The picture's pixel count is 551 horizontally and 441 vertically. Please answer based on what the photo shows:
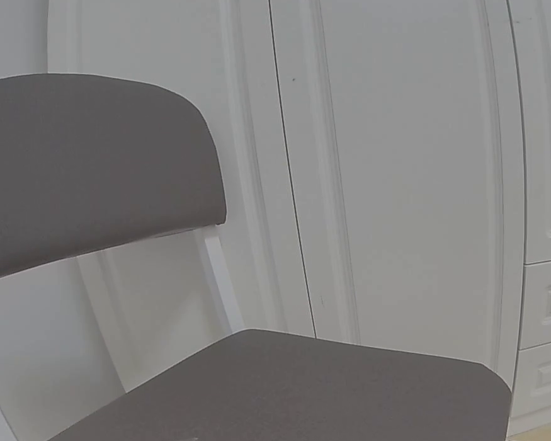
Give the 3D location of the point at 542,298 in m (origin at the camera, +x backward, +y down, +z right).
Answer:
(-0.478, 0.132, 0.508)

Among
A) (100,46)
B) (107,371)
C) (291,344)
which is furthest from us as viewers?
(107,371)

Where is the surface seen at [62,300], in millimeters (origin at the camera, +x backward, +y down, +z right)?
(-685, 157, -493)

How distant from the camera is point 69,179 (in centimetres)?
33.5

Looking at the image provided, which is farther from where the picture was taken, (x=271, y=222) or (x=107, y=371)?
(x=107, y=371)

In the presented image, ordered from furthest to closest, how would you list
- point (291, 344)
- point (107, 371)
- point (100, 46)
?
point (107, 371) > point (100, 46) > point (291, 344)

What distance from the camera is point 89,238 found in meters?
0.34

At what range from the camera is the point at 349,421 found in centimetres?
22.0

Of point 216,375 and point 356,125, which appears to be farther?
point 356,125

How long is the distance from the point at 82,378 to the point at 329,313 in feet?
2.11

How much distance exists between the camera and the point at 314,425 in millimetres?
225

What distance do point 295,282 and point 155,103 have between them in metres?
0.33

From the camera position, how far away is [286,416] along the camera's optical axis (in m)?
0.24

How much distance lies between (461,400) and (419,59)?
487 mm

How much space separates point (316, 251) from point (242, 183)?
6.15 inches

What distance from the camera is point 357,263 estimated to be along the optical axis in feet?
1.68

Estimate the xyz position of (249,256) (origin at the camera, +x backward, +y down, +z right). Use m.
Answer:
(-0.528, 0.056, -0.042)

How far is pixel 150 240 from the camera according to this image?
54.0 centimetres

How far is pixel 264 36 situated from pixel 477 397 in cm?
54.6

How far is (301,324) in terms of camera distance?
0.53 meters

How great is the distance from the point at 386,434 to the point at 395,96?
46.5cm

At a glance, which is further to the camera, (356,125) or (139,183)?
(356,125)

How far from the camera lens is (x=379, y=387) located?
0.840 ft
